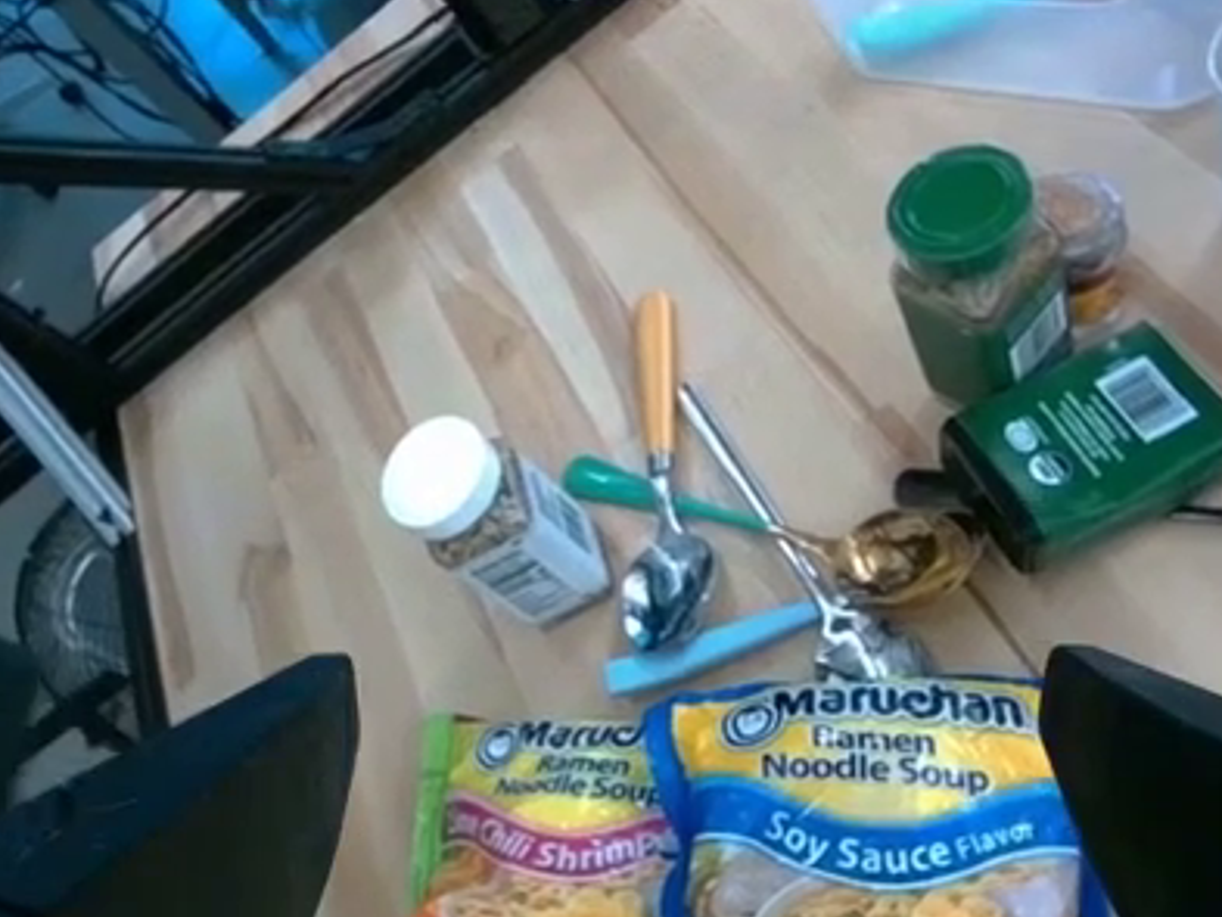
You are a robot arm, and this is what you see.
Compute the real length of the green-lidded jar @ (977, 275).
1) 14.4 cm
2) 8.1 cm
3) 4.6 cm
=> 2
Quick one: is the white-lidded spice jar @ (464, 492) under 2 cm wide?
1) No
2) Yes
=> 1
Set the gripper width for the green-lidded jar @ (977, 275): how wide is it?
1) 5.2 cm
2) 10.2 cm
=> 1
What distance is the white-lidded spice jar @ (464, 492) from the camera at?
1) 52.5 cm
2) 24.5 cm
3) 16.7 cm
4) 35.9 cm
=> 4
